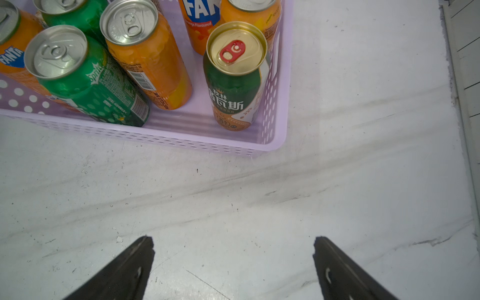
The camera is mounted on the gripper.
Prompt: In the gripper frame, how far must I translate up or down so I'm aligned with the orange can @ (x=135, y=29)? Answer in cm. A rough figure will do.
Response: Move 11 centimetres up.

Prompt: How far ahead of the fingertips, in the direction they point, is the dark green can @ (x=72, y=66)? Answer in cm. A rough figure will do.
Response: 10 centimetres along the approach axis.

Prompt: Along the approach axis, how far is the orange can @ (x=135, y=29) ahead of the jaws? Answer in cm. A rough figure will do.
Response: That'd be 12 centimetres.

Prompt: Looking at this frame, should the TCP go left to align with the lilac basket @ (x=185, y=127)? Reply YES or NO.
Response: YES

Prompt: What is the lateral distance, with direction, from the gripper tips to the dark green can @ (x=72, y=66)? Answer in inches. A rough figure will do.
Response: From here, 6 inches left.

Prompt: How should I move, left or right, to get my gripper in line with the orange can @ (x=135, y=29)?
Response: Left, that's it.

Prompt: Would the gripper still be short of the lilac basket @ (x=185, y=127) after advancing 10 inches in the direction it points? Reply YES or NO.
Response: NO

